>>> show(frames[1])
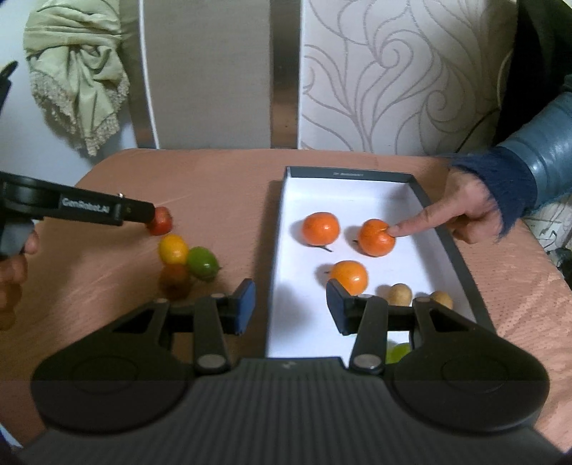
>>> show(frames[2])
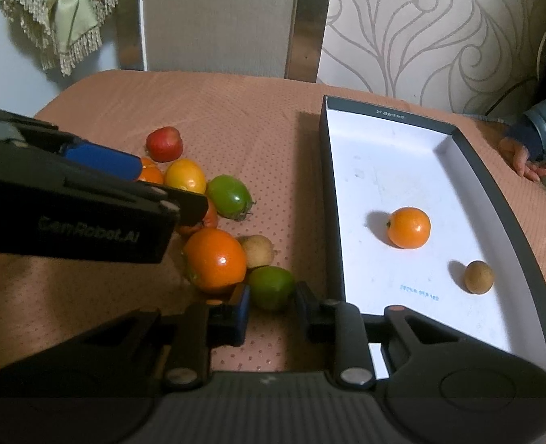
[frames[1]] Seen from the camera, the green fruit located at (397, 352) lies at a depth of 0.163 m.
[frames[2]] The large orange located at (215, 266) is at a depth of 0.161 m.
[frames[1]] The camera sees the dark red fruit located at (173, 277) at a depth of 0.214 m.
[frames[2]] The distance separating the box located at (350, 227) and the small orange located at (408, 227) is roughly 0.047 m.
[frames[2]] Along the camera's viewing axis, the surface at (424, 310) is 0.183 m out.
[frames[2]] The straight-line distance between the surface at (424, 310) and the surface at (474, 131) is 0.402 m.
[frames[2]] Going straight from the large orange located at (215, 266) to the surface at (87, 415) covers 0.123 m.
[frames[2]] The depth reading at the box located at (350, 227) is 0.229 m.
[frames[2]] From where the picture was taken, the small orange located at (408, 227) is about 0.201 m away.
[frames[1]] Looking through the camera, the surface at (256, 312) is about 0.218 m away.
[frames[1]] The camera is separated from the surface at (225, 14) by 0.385 m.
